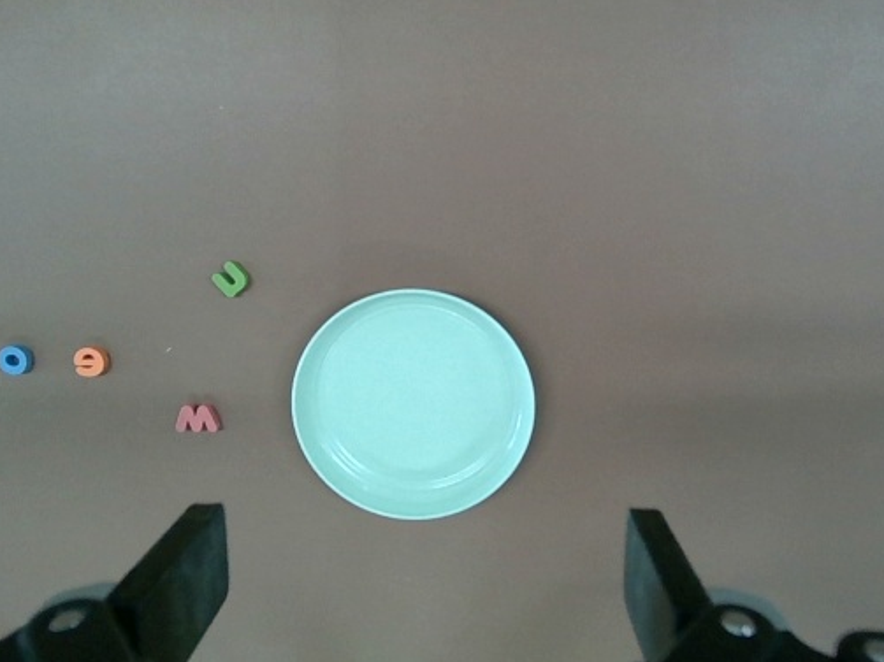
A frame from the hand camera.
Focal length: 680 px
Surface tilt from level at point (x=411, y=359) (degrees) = 2 degrees
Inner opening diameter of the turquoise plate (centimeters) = 18.8 cm
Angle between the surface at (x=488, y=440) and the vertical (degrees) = 70 degrees
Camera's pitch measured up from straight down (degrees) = 15 degrees
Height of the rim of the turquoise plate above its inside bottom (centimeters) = 1.8 cm
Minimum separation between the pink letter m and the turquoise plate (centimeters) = 7.1 cm
